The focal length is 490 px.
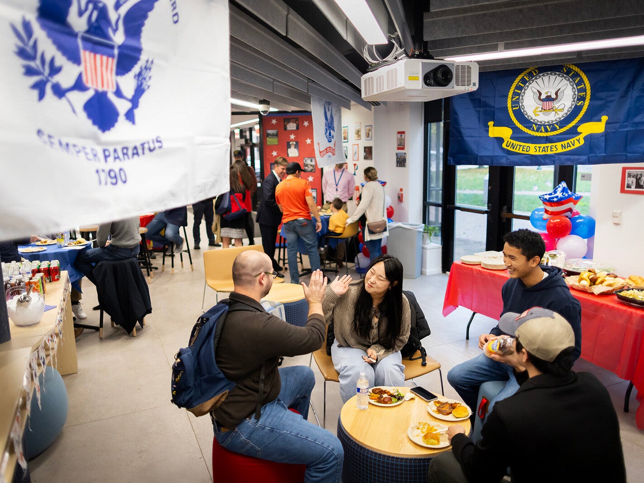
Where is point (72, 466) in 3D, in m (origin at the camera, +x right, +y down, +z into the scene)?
(-1.55, 1.40, 2.98)

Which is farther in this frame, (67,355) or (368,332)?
(67,355)

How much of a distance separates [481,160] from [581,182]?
1126mm

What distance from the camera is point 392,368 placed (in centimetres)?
307

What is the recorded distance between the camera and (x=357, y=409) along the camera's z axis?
264cm

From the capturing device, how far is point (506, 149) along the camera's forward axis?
211 inches

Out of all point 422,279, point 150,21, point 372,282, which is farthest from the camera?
point 422,279

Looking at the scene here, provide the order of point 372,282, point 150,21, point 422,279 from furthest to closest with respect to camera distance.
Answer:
point 422,279 → point 372,282 → point 150,21

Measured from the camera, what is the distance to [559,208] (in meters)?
4.79

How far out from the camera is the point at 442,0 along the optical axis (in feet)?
10.3

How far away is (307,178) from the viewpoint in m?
10.1

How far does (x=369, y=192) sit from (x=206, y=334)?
4952mm

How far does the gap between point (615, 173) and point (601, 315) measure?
1714 mm

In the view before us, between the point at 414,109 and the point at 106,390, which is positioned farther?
the point at 414,109

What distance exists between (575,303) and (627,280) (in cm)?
120

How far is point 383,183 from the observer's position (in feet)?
25.1

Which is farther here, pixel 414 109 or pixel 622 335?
pixel 414 109

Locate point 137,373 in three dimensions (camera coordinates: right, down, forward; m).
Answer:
(-1.64, 1.18, 4.29)

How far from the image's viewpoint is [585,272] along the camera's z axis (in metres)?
3.90

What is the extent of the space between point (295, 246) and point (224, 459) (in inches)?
181

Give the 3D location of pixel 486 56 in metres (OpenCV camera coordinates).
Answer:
(1.39, -1.56, 4.14)

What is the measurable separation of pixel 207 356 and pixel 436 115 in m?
6.05

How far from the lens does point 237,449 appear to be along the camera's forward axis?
89.3 inches
